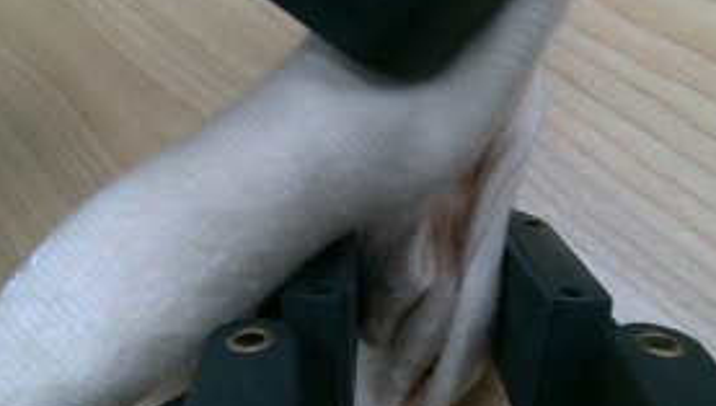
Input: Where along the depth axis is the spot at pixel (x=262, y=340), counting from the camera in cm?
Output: I'd estimate 6.5 cm.
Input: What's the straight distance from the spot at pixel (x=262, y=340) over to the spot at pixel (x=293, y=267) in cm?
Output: roughly 0.9 cm
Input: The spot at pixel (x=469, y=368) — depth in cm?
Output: Roughly 8.3 cm.
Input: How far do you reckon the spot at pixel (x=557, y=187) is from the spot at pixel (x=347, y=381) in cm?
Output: I get 7.4 cm.
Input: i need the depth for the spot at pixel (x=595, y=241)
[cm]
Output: Looks like 11.5 cm.
